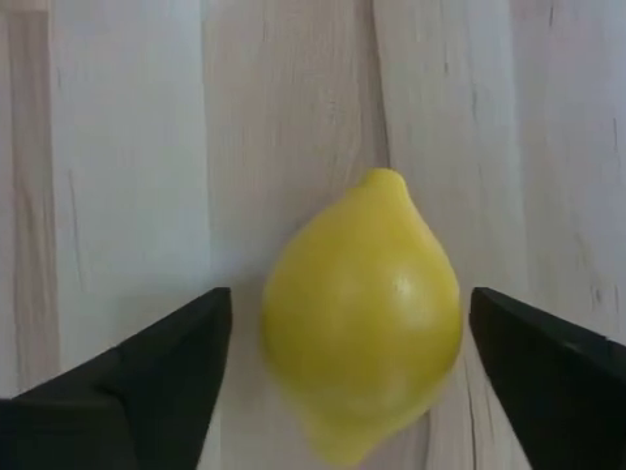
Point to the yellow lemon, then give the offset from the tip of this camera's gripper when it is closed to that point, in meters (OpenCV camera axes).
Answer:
[363,332], offset (-0.003, 0.001, -0.026)

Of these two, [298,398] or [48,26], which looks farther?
[48,26]

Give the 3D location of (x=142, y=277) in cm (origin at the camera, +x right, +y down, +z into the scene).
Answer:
(-4.8, 1.2, 12.0)

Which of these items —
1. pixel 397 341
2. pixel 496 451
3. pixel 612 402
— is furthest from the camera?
pixel 496 451

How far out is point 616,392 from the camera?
2.37 inches

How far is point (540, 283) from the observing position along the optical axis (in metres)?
0.118

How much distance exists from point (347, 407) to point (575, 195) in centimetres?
8.9

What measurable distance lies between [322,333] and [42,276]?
0.087m

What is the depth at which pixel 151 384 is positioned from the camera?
0.067m

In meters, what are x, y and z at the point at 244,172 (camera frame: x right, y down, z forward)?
(-0.019, -0.018, 0.121)

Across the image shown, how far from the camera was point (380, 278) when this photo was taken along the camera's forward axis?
0.276 ft

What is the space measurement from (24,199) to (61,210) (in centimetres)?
1.1

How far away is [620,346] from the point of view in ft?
0.230

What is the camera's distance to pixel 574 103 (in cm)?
12.0

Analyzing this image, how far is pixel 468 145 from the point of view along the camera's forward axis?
0.393 ft

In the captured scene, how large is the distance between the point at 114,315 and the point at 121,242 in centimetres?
2.1

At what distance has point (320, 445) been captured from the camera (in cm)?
9.5

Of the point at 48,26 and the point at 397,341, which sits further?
the point at 48,26
